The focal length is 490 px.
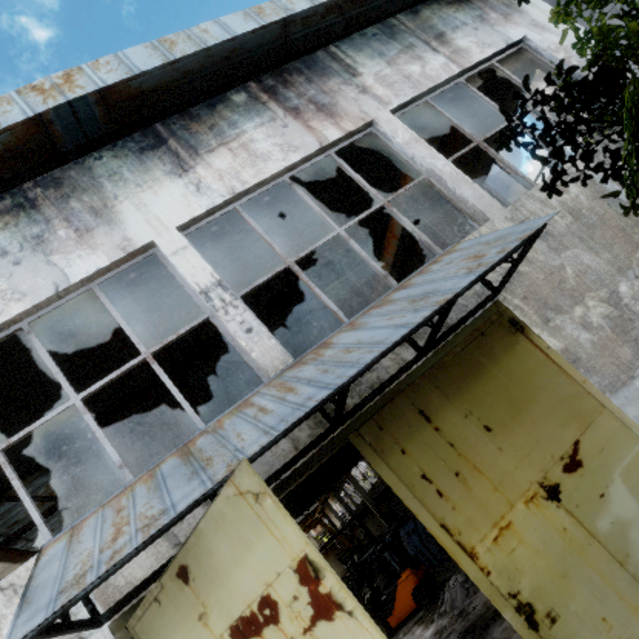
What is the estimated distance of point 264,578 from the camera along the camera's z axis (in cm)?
329

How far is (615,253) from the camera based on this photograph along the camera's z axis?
710 centimetres

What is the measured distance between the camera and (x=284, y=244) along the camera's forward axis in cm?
1327

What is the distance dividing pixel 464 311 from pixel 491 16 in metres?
6.99

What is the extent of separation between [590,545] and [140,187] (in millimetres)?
7350

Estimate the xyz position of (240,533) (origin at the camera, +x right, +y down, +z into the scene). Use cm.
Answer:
(-52, 146, 336)

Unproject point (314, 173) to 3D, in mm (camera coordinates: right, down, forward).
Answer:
(-64, -3458, 11850)

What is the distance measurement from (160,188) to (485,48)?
665cm

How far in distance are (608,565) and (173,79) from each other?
8.69 m

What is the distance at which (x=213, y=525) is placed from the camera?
354 centimetres

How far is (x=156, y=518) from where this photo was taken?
384 cm

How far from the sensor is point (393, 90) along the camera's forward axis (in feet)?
28.3

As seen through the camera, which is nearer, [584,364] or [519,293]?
[584,364]

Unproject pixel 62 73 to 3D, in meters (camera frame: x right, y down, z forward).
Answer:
(-3.58, -3.45, 7.30)

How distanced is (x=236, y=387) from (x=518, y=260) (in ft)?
45.8

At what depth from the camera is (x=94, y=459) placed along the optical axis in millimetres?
14868

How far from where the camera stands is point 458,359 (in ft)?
20.1

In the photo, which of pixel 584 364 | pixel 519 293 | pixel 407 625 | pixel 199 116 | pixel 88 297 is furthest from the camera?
pixel 407 625

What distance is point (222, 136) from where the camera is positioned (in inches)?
310

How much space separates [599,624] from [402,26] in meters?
9.99

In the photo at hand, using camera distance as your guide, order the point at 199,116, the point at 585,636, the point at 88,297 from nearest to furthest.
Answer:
the point at 585,636 → the point at 199,116 → the point at 88,297

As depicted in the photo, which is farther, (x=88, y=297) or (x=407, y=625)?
(x=407, y=625)

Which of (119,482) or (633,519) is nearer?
(633,519)
